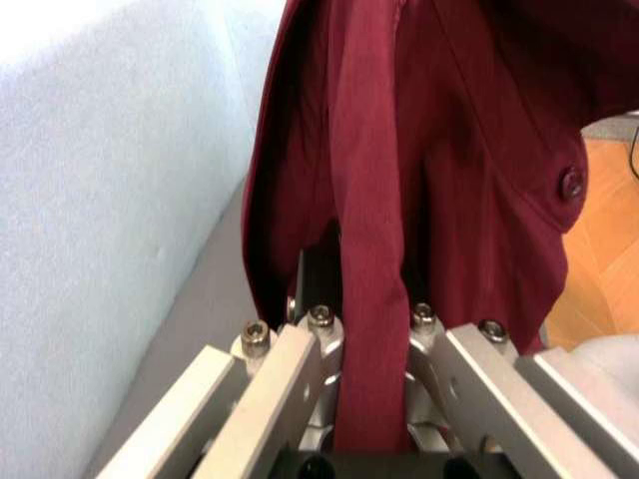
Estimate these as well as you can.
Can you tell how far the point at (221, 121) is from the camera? About 68.4 cm.
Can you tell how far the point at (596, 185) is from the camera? About 110.0 cm.
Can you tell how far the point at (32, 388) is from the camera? About 39.0 cm.
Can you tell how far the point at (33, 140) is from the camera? About 36.8 cm.
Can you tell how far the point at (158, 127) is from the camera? About 53.4 cm.
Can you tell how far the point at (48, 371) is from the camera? About 40.6 cm.
